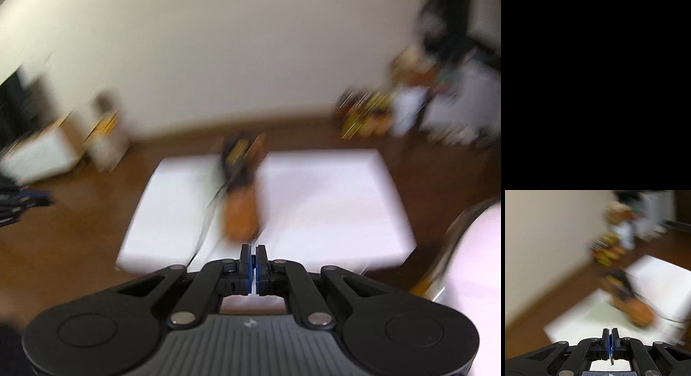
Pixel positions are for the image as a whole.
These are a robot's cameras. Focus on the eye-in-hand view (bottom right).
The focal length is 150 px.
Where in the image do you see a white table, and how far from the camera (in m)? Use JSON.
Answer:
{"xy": [673, 277], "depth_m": 0.648}

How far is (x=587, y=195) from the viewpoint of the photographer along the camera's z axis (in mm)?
1909

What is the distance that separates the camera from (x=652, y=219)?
2667 millimetres

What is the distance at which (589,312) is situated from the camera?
61.1 centimetres

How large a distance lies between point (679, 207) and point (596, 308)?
3.609 metres

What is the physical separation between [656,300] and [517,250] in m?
1.665

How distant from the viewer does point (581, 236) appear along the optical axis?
7.006 feet

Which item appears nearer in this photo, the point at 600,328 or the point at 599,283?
the point at 600,328

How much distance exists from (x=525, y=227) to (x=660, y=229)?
259.6cm

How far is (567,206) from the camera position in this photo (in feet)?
5.892

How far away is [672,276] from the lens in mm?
651

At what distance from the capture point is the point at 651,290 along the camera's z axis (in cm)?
62.0

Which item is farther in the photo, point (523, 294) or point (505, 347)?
point (523, 294)

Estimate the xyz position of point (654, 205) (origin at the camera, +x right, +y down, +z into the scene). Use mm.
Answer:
(1110, -1628, 2541)

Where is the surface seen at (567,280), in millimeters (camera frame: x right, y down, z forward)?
(-439, -35, 2121)

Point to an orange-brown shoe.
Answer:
[632,304]

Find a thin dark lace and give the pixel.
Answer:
(667, 318)

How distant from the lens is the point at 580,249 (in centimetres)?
221.1

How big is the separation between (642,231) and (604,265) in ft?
3.582

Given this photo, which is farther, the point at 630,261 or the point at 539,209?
the point at 630,261
